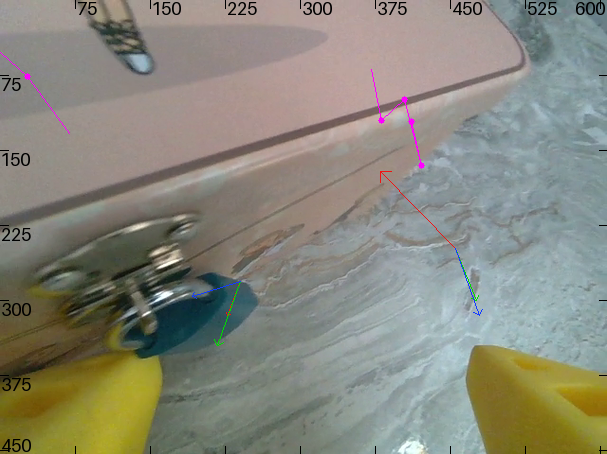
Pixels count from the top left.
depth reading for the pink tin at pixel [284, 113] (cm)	5.9
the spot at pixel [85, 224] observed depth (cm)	4.2
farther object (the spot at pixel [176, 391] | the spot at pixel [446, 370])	spot at pixel [446, 370]
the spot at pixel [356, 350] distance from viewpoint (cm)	13.9
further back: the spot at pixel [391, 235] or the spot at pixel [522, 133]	spot at pixel [522, 133]
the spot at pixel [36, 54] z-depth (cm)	4.6
